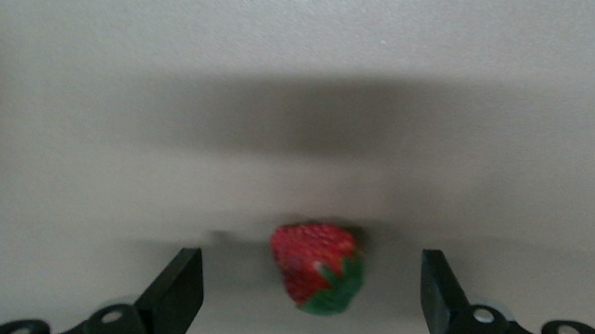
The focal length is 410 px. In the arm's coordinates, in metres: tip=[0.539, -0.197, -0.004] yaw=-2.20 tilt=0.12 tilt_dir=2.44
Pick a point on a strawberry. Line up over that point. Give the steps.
Strawberry: pixel (319, 260)
Going straight down, the gripper lands at: (312, 261)
Offset right in the picture ≈ 0.004 m
Offset up in the picture ≈ 0.012 m
Picture right, in the arm's axes = (cos(yaw), sin(yaw)) = (cos(-2.20), sin(-2.20)) = (-0.589, -0.808)
Picture up, in the arm's axes = (-sin(yaw), cos(yaw)) = (0.808, -0.589)
Move = offset right * picture right + offset up * picture up = 0.004 * (-0.589, -0.808) + 0.012 * (0.808, -0.589) = (0.007, -0.010) m
Goal = tip + move = (0.539, -0.197) + (0.007, -0.010) = (0.546, -0.207) m
Length of the move = sqrt(0.007^2 + (-0.010)^2) = 0.012 m
Lined up before the move (within 0.02 m)? 0.012 < 0.02, so yes
